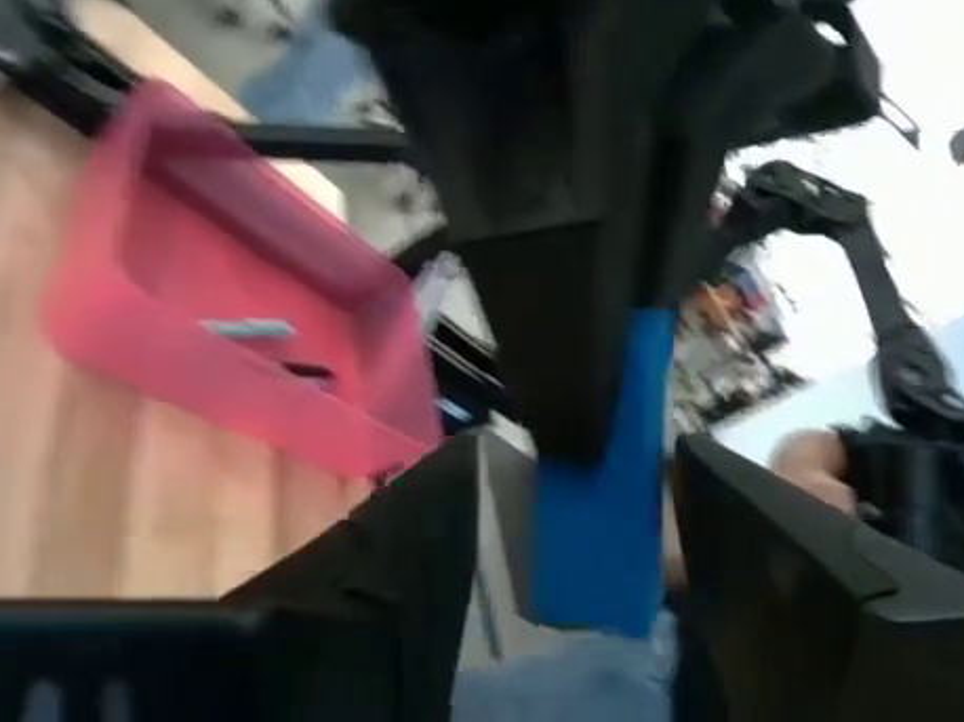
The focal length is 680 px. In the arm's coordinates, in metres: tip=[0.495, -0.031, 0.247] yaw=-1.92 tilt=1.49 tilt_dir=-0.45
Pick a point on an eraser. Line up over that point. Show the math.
Eraser: at (600, 470)
Where the gripper would land: (589, 468)
Offset right in the image ≈ 0.002 m
Offset up in the image ≈ 0.002 m
Image right, in the arm's axes = (cos(yaw), sin(yaw)) = (cos(-1.92), sin(-1.92)) = (-0.342, -0.940)
Image up, in the arm's axes = (-sin(yaw), cos(yaw)) = (0.940, -0.342)
Move = offset right * image right + offset up * image up = 0.002 * (-0.342, -0.940) + 0.002 * (0.940, -0.342) = (0.001, -0.003) m
New position = tip + move = (0.495, -0.031) + (0.001, -0.003) = (0.496, -0.034) m
Distance to move = sqrt(0.001^2 + (-0.003)^2) = 0.003 m
Lined up before moving (within 0.02 m)? 0.003 < 0.02, so yes
